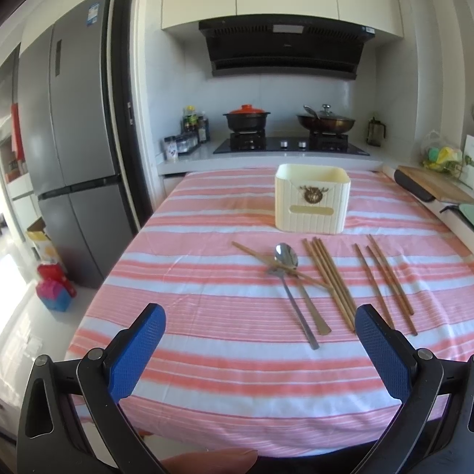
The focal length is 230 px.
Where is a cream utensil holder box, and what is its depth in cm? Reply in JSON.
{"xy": [311, 193], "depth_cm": 44.8}
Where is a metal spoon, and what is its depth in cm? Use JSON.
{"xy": [272, 270], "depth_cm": 40.5}
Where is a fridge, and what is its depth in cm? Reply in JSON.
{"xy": [82, 157], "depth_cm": 79.4}
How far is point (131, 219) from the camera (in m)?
0.984
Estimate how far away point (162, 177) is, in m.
0.940
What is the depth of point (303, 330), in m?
0.296
